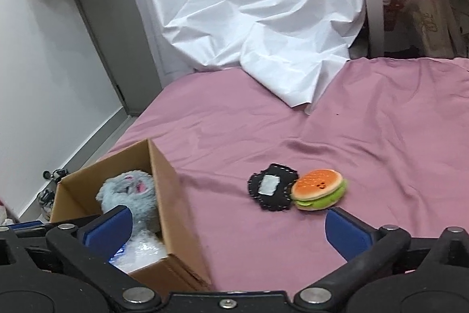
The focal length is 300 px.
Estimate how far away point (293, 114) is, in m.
0.48
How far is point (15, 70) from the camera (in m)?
1.11
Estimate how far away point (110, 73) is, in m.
1.62
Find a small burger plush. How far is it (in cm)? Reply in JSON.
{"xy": [319, 189], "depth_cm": 30.2}
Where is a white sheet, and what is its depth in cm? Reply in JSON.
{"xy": [218, 5], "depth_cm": 77.5}
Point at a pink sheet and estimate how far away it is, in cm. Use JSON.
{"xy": [431, 141], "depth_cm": 33.0}
